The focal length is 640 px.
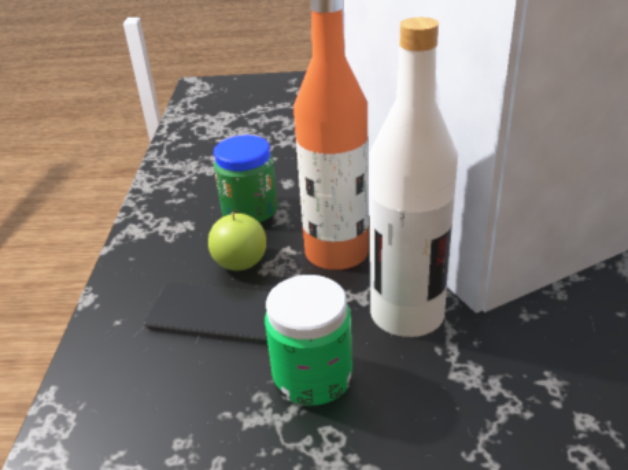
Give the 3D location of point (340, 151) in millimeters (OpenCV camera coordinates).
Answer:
(27, -84, 645)

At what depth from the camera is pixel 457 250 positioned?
0.660m

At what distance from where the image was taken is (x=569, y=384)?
23.04 inches

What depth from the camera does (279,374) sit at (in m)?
0.568

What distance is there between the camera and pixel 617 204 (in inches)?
26.70

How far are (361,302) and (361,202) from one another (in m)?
0.108

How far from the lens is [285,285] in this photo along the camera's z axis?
565mm

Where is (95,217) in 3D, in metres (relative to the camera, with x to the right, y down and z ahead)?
(-0.673, -0.055, 1.959)

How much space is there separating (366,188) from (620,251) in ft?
0.974

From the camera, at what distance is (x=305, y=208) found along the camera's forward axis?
70.9 cm

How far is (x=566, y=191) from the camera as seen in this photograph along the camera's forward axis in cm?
62.5

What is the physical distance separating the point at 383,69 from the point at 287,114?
0.412 metres

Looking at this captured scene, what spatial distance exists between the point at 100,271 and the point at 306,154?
29.1cm

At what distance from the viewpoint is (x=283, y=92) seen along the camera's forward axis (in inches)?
45.09

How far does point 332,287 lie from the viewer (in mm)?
560

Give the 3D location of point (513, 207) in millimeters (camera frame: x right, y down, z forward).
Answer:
(185, -25, 599)

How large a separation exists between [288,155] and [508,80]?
48.0 centimetres
